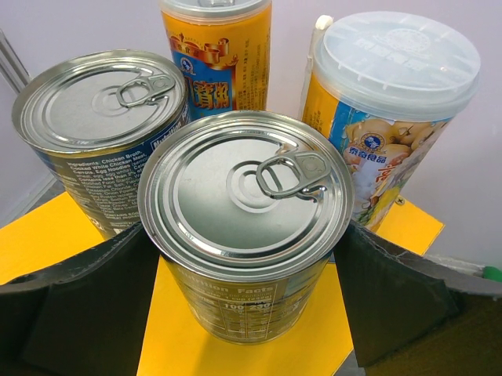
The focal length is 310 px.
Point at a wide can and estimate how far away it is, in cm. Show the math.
Position in the image: (95, 115)
Edges: (55, 175), (180, 72)
Span in pixels = √((180 − 55)² + (175 − 72)²) = 162 px
True span ≈ 8.5 cm
Depth = focal length × true span / span in pixels = 310 × 8.5 / 162 = 16.3 cm
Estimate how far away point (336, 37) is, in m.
0.133
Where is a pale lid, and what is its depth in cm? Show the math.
Position in the image: (394, 66)
Edges: (315, 55), (478, 77)
Span in pixels = √((478 − 315)² + (77 − 55)²) = 164 px
True span ≈ 6.3 cm
Depth = focal length × true span / span in pixels = 310 × 6.3 / 164 = 11.9 cm
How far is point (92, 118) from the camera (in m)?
0.152
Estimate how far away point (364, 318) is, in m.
0.108
